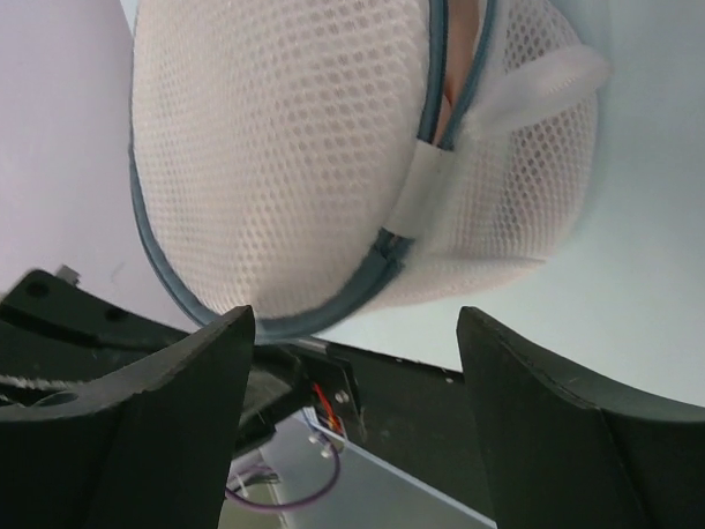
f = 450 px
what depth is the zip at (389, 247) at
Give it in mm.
136 mm
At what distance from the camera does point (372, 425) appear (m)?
0.455 m
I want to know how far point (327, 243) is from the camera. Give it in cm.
13.8 cm
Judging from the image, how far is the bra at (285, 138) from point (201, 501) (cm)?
9.9 cm
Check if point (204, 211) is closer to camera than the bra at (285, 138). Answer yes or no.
no
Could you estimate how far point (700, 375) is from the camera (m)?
0.201 m
